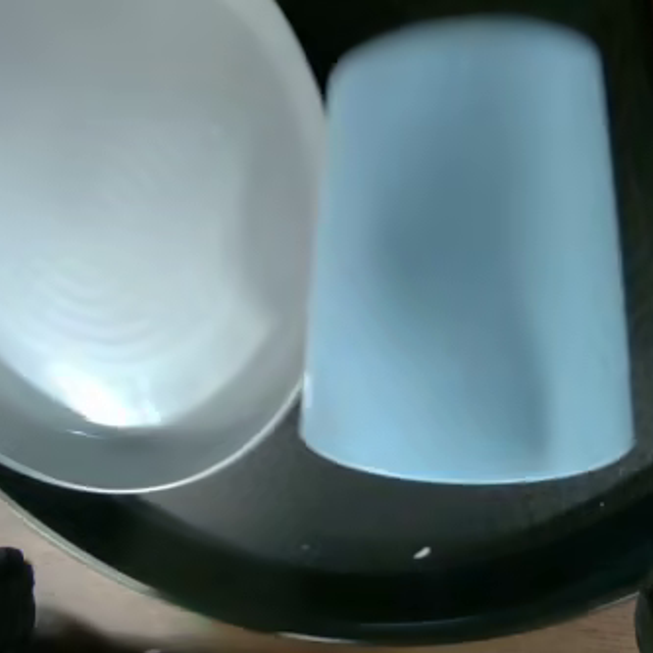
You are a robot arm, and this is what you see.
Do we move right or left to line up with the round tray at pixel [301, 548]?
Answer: Relative to the end effector, the round tray falls on the left.
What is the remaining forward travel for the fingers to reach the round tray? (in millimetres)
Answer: The forward distance from the fingertips along the gripper's axis to the round tray is 107 millimeters.
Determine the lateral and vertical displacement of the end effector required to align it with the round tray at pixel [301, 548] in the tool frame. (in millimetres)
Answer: To center the round tray at pixel [301, 548] on the tool axis, the gripper moves 12 millimeters to the left and 89 millimeters down.
